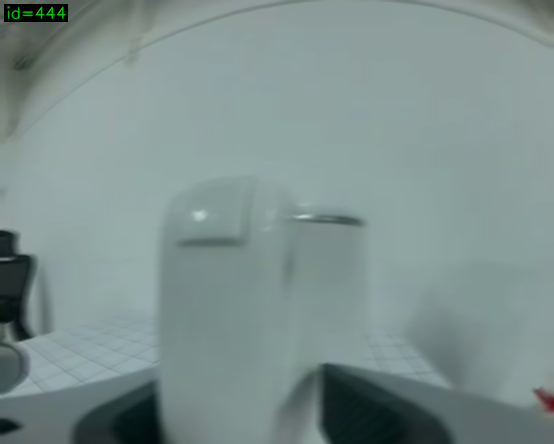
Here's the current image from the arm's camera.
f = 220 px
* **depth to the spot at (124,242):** 74 centimetres
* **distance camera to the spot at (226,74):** 76 centimetres
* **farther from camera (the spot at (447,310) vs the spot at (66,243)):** The spot at (66,243)
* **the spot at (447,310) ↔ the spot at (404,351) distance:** 29 centimetres
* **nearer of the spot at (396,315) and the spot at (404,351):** The spot at (404,351)
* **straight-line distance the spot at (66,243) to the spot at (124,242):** 45 centimetres
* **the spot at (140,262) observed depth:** 72 centimetres
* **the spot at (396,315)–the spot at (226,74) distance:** 100 centimetres
